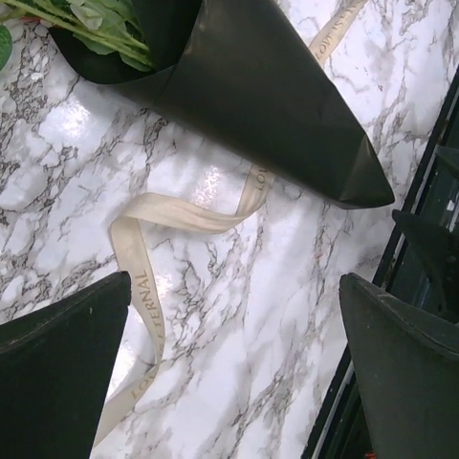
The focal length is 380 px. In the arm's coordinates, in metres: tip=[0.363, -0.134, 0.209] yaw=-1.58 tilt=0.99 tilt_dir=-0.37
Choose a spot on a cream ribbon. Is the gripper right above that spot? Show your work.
Cream ribbon: pixel (136, 259)
Going straight down, the gripper lands at: (136, 261)
Error right in the image: about 0.000 m
Error up in the image: about 0.002 m
Image right, in the arm's axes = (cos(yaw), sin(yaw)) = (cos(-1.58), sin(-1.58)) = (-0.009, -1.000)
Image up, in the arm's axes = (-sin(yaw), cos(yaw)) = (1.000, -0.009)
Move = error right * image right + error up * image up = 0.000 * (-0.009, -1.000) + 0.002 * (1.000, -0.009) = (0.002, 0.000) m
New position = tip + move = (0.363, -0.134) + (0.002, 0.000) = (0.365, -0.134) m
Length of the move = sqrt(0.002^2 + 0.000^2) = 0.002 m
Lined up (within 0.02 m)? 0.002 < 0.02, so yes
